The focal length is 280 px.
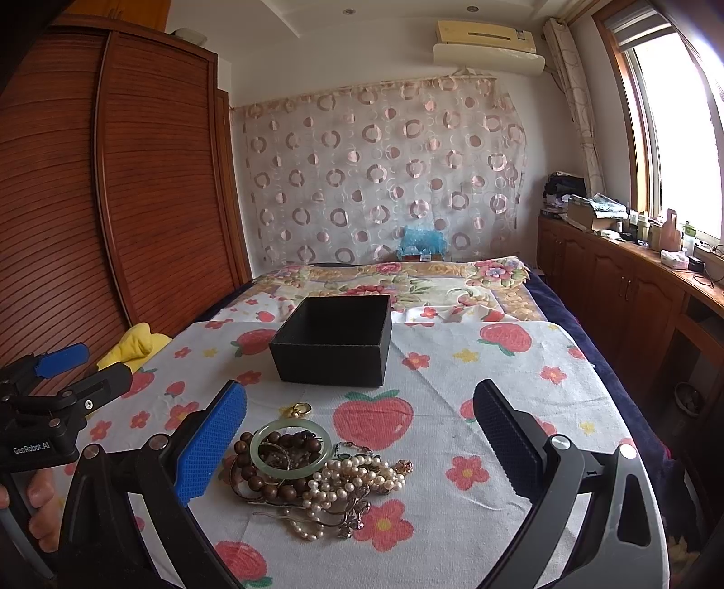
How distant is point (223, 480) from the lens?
0.20 m

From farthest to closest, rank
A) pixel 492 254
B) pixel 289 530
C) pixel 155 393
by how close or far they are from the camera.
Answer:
pixel 492 254 > pixel 155 393 > pixel 289 530

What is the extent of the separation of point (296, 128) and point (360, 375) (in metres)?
2.22

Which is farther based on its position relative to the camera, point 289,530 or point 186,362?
point 186,362

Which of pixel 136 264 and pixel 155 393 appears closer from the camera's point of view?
pixel 155 393

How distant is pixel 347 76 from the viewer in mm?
1636

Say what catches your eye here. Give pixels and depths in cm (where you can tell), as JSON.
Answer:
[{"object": "pearls", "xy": [353, 476], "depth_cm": 18.3}, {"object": "green bangle", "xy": [292, 446]}]

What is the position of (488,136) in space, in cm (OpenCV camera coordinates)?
(95.0, -126.5, 164.4)

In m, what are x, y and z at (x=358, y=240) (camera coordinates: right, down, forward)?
(-0.021, -0.517, 2.189)

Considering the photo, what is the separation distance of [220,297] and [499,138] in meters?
2.15

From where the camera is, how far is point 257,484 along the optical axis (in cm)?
17.4

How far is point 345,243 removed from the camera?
221.2 centimetres

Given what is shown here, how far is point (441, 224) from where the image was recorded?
2.04 metres

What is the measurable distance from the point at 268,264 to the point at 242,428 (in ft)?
7.54

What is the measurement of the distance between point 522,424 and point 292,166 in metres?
2.33

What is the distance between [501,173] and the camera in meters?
1.74

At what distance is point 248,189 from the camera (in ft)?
6.96

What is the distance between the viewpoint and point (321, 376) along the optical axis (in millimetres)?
310
